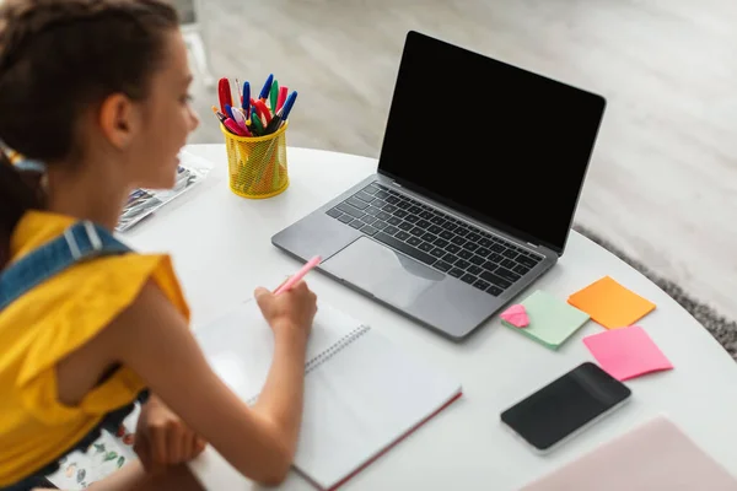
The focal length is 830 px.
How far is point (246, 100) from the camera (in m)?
1.249
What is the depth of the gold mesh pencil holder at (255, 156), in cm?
127.4
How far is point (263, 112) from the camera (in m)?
1.258
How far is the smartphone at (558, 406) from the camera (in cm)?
93.5
